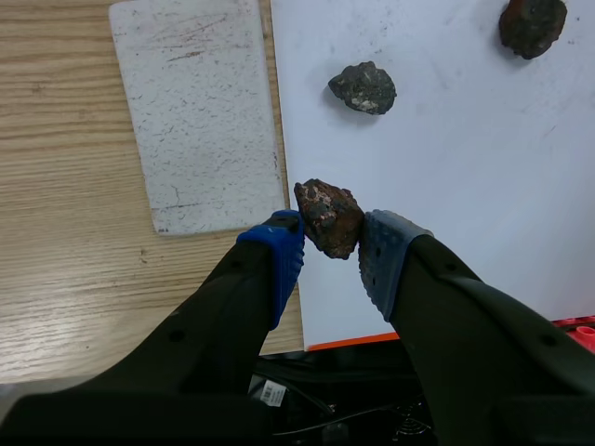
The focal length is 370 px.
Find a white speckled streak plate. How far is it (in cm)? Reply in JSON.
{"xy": [191, 55], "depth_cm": 15.2}
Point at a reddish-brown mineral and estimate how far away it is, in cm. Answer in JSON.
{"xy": [331, 213], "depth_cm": 12.9}
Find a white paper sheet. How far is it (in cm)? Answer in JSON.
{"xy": [480, 155], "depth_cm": 18.1}
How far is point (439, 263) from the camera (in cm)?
10.0
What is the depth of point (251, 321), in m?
0.100
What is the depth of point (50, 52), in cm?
15.8
